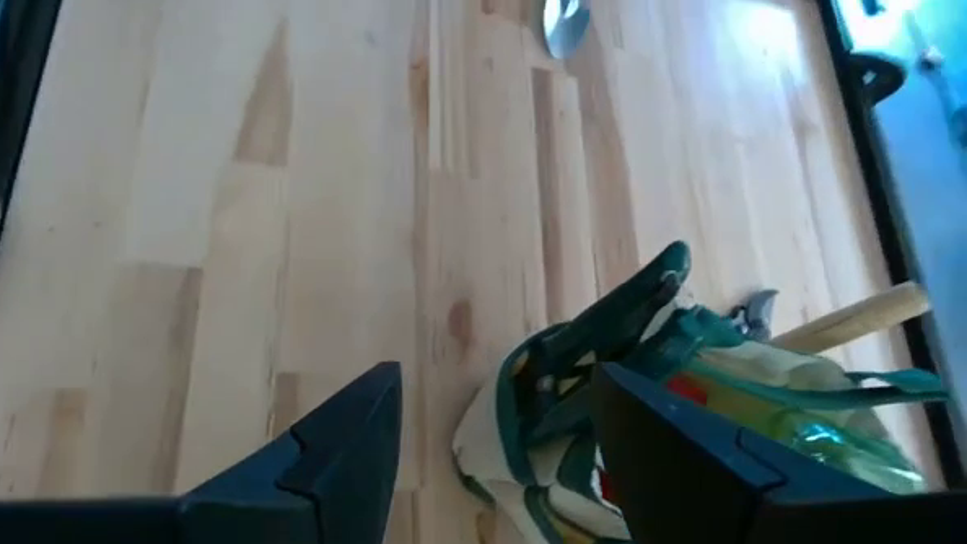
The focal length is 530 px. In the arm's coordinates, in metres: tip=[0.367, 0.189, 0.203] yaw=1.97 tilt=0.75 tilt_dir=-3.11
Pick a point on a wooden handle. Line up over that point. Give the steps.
Wooden handle: at (868, 310)
Spot straight below the gripper: (353, 438)
Offset right in the picture ≈ 0.237 m
Offset up in the picture ≈ 0.060 m
Picture right, in the arm's axes = (cos(yaw), sin(yaw)) = (cos(1.97), sin(1.97)) = (-0.389, 0.921)
Picture up, in the arm's axes = (-sin(yaw), cos(yaw)) = (-0.921, -0.389)
Move = offset right × picture right + offset up × picture up = 0.237 × (-0.389, 0.921) + 0.060 × (-0.921, -0.389) = (-0.147, 0.195) m
Target = tip + move = (0.367, 0.189) + (-0.147, 0.195) = (0.220, 0.384) m
Distance to move = √((-0.147)² + 0.195²) = 0.244 m
Lined up to begin with (within 0.02 m)? 0.244 ≥ 0.02, so no
